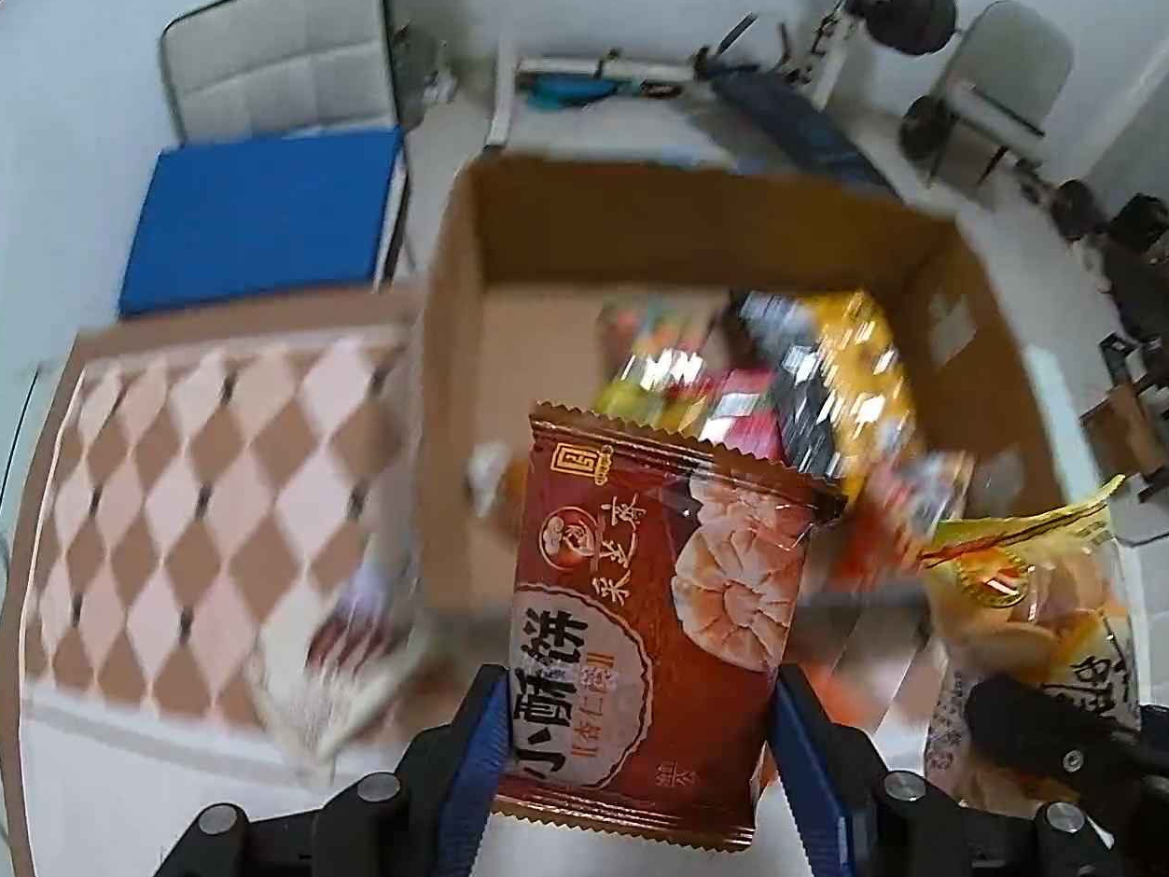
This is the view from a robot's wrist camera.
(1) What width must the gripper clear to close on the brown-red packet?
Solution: approx. 2.1 inches
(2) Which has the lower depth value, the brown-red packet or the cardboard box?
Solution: the brown-red packet
